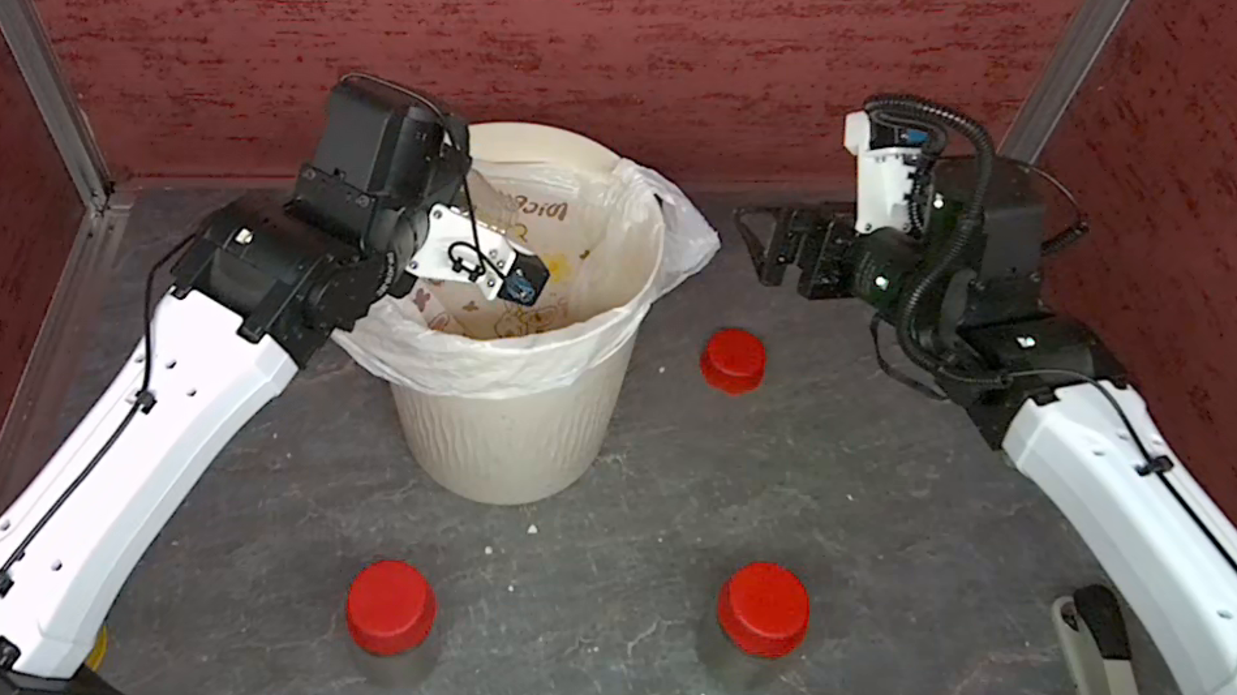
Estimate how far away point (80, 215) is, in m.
1.262
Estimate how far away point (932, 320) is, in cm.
59.9
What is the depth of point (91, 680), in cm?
47.0
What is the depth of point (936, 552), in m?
0.932
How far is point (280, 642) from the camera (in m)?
0.867
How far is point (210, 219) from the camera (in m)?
0.489
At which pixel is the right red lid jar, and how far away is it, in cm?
(767, 606), 77.0 cm
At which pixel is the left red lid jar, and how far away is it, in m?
(392, 608), 0.760 m
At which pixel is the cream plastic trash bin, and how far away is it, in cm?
(531, 447), 84.9 cm
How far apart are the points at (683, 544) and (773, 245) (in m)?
0.370
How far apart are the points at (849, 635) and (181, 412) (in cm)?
69.2
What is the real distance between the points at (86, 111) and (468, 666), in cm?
81.5
